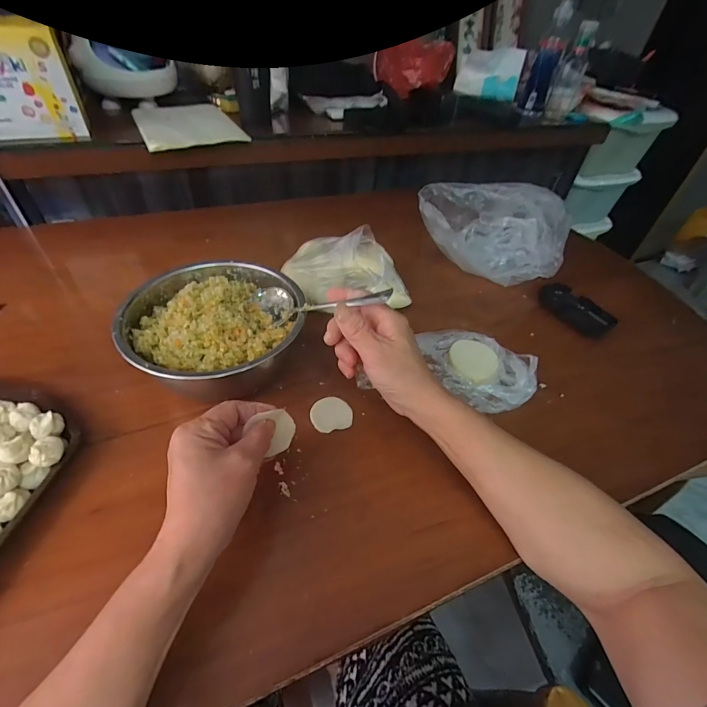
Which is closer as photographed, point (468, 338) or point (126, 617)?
point (126, 617)

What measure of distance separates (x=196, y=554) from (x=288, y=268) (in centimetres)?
38.9

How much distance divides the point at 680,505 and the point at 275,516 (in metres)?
1.67

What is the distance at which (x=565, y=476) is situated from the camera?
290 mm

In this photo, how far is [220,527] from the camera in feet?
0.80

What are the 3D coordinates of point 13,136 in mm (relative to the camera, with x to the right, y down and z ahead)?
(-592, -378, 642)

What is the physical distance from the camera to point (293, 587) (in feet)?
0.95

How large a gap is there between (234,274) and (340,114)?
62.5 cm

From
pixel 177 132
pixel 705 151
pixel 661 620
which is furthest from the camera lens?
pixel 705 151

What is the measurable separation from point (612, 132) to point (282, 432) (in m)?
1.40

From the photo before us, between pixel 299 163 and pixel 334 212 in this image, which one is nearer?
pixel 299 163

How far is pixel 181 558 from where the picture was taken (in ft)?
0.75

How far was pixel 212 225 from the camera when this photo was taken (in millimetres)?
915

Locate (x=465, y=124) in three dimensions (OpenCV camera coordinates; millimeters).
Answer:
(291, -598, 960)

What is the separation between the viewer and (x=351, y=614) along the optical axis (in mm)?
282

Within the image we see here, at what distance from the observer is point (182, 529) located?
237 millimetres

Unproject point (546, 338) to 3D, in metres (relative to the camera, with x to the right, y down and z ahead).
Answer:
(0.287, -0.022, 0.547)

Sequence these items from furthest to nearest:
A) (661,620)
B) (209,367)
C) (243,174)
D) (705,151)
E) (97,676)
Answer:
(705,151) → (243,174) → (209,367) → (661,620) → (97,676)

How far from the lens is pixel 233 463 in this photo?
0.26 metres

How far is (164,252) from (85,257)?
15.8 cm

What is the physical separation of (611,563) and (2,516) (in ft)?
1.54

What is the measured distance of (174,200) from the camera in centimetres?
79.0

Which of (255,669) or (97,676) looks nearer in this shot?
(97,676)
